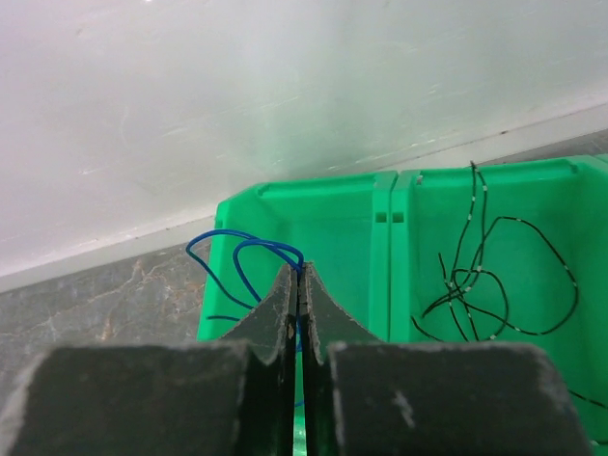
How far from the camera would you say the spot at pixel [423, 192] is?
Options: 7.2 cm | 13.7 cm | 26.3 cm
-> 26.3 cm
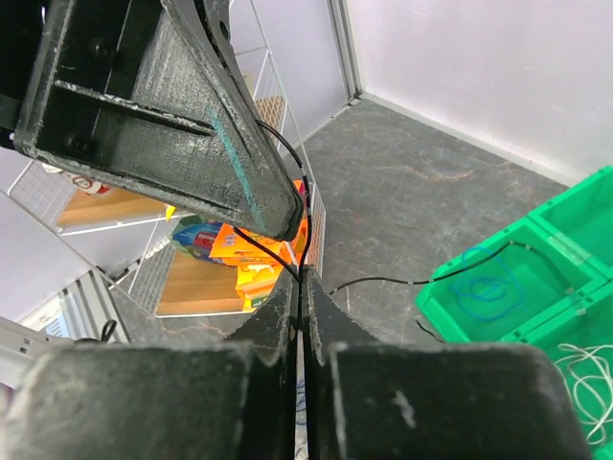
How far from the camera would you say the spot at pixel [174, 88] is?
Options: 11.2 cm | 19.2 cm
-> 11.2 cm
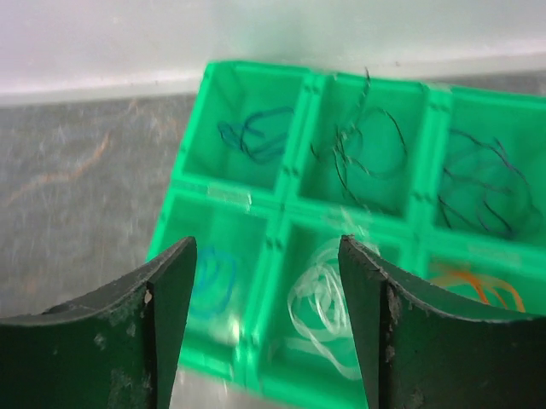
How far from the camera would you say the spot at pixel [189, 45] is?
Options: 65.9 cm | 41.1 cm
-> 41.1 cm
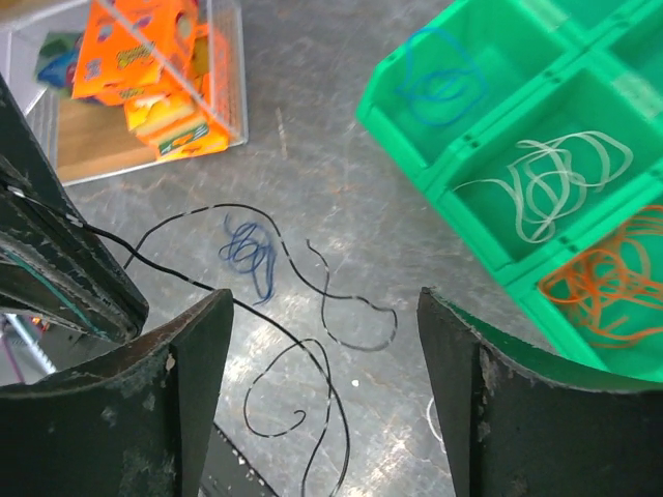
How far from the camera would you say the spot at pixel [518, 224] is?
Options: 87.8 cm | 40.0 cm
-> 40.0 cm
